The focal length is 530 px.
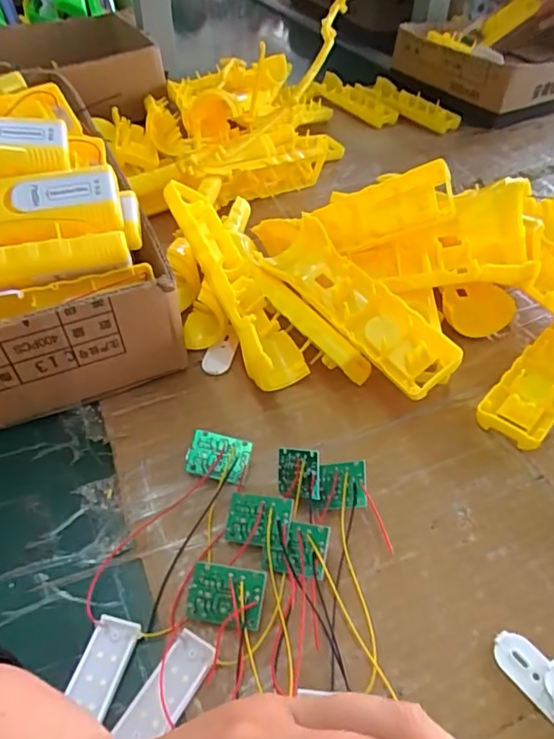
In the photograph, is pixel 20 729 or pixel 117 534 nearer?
pixel 20 729

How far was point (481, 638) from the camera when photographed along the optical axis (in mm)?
247

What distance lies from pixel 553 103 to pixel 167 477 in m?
0.80

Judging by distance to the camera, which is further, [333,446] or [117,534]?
[333,446]

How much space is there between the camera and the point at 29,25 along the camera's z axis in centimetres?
74.2

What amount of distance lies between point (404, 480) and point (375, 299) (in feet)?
0.39

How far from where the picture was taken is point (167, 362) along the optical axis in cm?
36.0

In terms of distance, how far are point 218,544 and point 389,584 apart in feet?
0.30

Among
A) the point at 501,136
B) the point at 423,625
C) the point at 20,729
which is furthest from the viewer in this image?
the point at 501,136

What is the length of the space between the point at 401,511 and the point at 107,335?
20.0 cm

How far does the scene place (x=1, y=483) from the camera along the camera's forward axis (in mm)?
318

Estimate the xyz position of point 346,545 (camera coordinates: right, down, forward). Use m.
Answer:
(0.037, 0.093, 0.276)

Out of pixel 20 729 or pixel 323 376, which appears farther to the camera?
pixel 323 376

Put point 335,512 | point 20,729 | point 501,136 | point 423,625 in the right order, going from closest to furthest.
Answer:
point 20,729
point 423,625
point 335,512
point 501,136

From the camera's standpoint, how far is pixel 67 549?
28.7 cm

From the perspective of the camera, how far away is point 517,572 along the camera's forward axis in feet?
0.88

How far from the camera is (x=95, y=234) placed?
1.024ft

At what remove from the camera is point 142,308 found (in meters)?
0.32

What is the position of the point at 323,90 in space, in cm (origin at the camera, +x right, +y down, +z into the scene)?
(6.7, -39.9, 77.7)

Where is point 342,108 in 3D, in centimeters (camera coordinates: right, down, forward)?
(9.1, -36.1, 75.0)

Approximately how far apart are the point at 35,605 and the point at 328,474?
163 millimetres

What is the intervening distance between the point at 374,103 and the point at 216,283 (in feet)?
1.75

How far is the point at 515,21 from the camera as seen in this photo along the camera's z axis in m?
0.81
